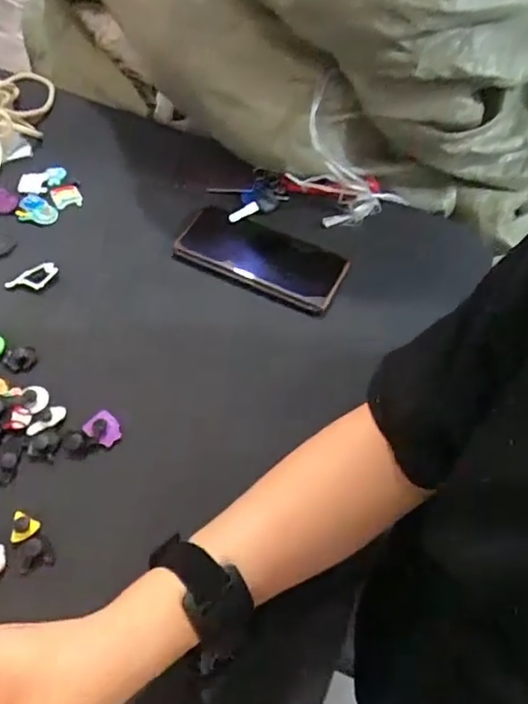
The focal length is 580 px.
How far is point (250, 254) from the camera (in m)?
0.557
